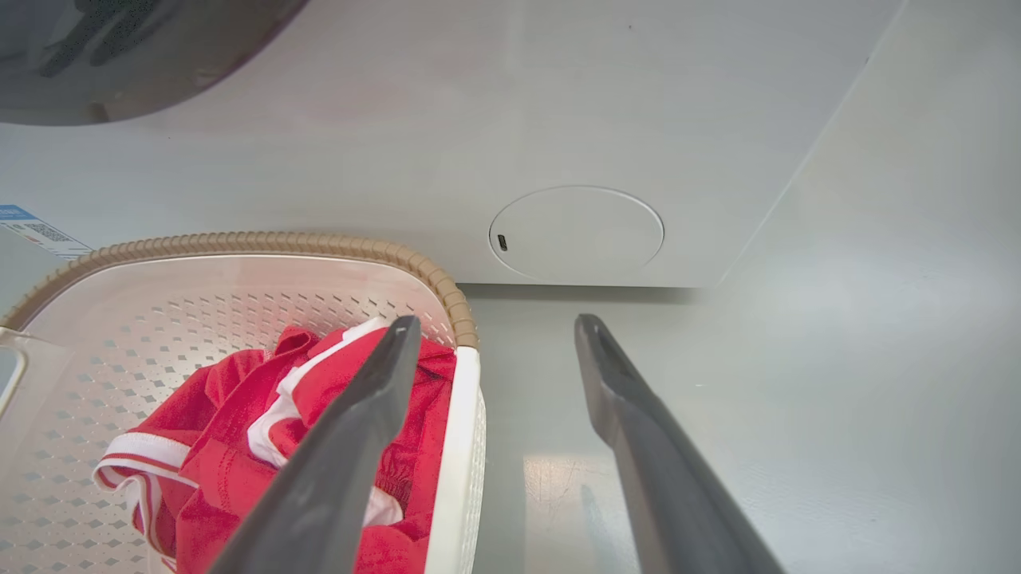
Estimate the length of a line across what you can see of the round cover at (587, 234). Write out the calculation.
Actual size ≈ 12.6 cm
Opposite edges: (488, 230), (663, 238)
Size in the image = √((663 − 488)² + (238 − 230)²) = 175 px
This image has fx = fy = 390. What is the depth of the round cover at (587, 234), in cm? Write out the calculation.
Depth = focal length × actual size ÷ size in the image = 390 × 12.6 ÷ 175 = 28.1 cm
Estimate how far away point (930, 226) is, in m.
0.326
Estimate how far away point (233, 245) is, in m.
0.257
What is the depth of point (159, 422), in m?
0.252
